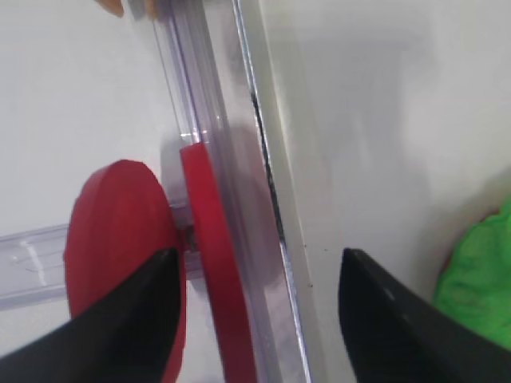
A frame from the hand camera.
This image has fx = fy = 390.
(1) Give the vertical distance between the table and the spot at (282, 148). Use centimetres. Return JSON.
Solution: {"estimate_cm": 0.0}
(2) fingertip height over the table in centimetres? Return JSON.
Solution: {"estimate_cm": 6.0}
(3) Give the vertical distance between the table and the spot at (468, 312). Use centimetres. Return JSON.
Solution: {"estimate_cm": 2.1}
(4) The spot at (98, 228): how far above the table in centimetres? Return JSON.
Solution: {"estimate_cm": 7.4}
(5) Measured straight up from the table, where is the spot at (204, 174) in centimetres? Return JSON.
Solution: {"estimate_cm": 6.4}
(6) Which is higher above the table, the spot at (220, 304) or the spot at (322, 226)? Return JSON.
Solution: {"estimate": "spot at (220, 304)"}
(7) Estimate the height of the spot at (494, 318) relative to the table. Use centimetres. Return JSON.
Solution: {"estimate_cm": 1.9}
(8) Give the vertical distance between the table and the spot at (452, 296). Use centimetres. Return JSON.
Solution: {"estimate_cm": 2.1}
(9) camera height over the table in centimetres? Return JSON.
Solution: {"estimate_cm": 17.5}
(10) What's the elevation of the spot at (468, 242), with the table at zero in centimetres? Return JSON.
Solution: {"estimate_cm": 2.1}
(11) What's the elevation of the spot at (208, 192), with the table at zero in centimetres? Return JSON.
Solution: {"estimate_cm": 7.0}
